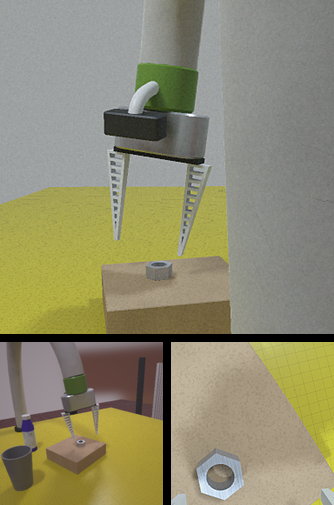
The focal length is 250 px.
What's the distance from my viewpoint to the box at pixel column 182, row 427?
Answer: 5.9 in.
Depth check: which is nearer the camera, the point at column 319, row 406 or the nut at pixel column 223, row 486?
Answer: The nut at pixel column 223, row 486.
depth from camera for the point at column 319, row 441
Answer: 8.2 in.
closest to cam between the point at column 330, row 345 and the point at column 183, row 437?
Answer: The point at column 183, row 437.
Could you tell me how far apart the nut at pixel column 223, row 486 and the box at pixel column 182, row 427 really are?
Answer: 1.7 in.
